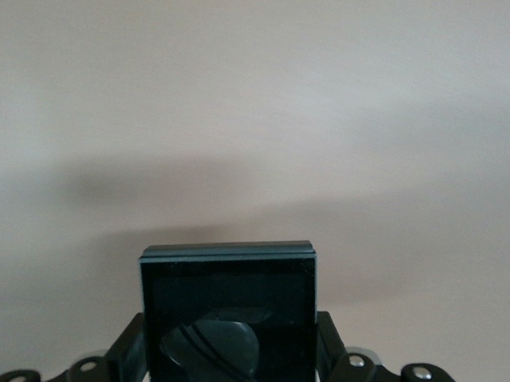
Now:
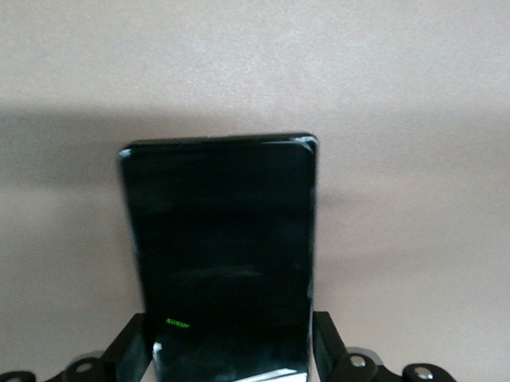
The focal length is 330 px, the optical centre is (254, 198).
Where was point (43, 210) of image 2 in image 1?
[477, 256]
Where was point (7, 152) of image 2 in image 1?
[466, 229]
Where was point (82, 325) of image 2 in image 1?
[487, 317]
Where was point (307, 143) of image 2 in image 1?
moved
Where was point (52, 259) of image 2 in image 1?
[477, 281]
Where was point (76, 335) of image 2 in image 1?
[483, 323]
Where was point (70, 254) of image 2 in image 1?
[486, 277]
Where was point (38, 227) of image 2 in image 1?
[473, 265]
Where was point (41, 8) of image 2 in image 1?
[488, 161]
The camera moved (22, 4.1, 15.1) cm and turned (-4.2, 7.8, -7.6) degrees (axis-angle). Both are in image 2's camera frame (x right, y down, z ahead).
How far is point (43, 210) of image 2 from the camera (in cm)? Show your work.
In image 1: (477, 256)
Lens distortion: small
With the camera's turn undone = (477, 256) rotated by (4.2, -7.8, 7.6) degrees = (408, 252)
Disparity in x = 408 - 43 = 365 px
Pixels from centre = 408 - 254 = 154 px
Depth = (focal length × move right - pixels from centre × move ahead) / disparity = (330 × 22 - 154 × 15.1) / 365 = (7260 - 2325.4) / 365 = 4934.6 / 365 = 13.5 cm
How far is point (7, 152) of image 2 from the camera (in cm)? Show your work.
In image 1: (466, 229)
Lens distortion: small
With the camera's turn undone = (466, 229) rotated by (4.2, -7.8, 7.6) degrees = (402, 226)
Disparity in x = 402 - 7 = 395 px
Pixels from centre = 402 - 254 = 148 px
Depth = (focal length × move right - pixels from centre × move ahead) / disparity = (330 × 22 - 148 × 15.1) / 395 = (7260 - 2234.8) / 395 = 5025.2 / 395 = 12.7 cm
